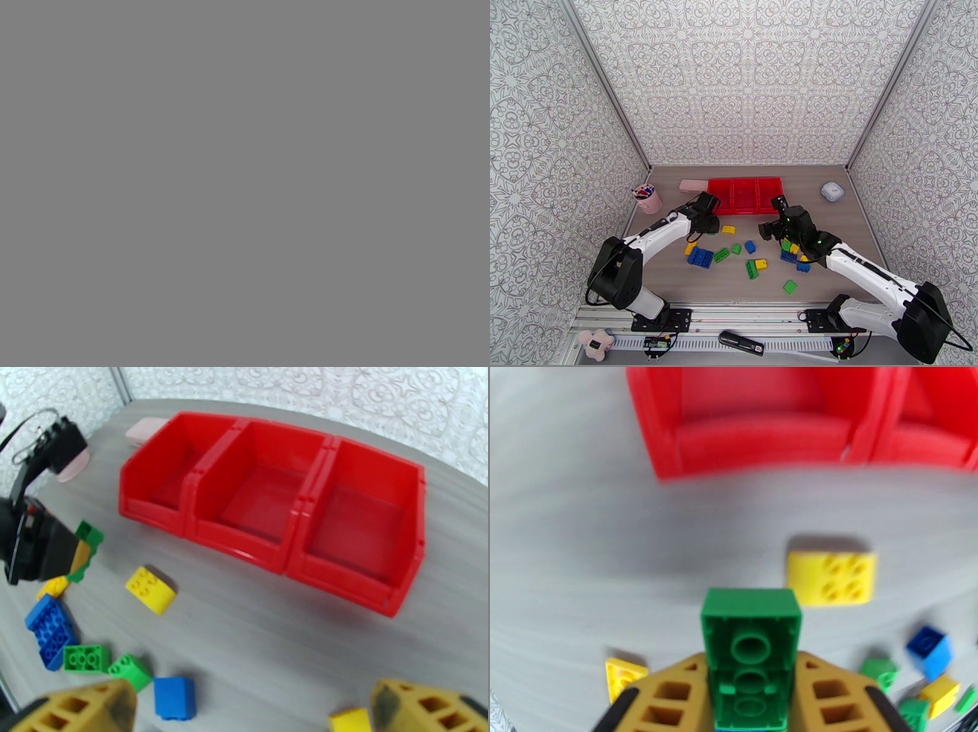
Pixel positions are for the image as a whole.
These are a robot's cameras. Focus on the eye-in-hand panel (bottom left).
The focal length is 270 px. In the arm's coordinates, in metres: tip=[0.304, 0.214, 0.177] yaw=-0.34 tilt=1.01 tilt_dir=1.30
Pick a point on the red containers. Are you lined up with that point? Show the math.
Red containers: at (303, 506)
Going straight down, the gripper lands at: (279, 704)
Gap right in the image: about 0.032 m
Gap up in the image: about 0.164 m
Image right, in the arm's axes = (cos(yaw), sin(yaw)) = (cos(-0.34), sin(-0.34)) = (0.943, -0.333)
Image up, in the arm's axes = (-sin(yaw), cos(yaw)) = (0.333, 0.943)
Move = gap right * image right + gap up * image up = 0.032 * (0.943, -0.333) + 0.164 * (0.333, 0.943) = (0.085, 0.144) m
New position = tip + move = (0.304, 0.214) + (0.085, 0.144) = (0.389, 0.358) m
Distance to move = sqrt(0.085^2 + 0.144^2) = 0.167 m
Lined up (within 0.02 m)? 0.167 >= 0.02, so no
